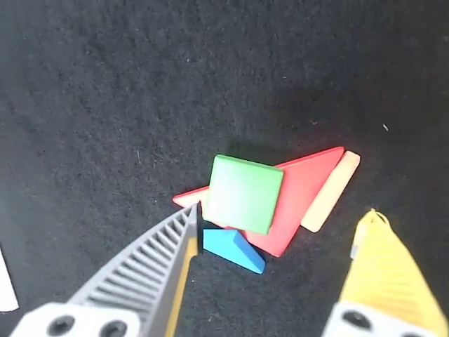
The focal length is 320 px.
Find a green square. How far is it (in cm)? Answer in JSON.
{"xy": [241, 193], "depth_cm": 15.8}
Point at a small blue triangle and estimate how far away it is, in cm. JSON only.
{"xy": [234, 248], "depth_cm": 16.9}
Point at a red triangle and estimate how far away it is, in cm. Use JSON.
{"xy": [299, 189], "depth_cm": 16.2}
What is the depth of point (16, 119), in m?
0.192
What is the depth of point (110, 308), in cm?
7.8
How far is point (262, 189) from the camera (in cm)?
15.6
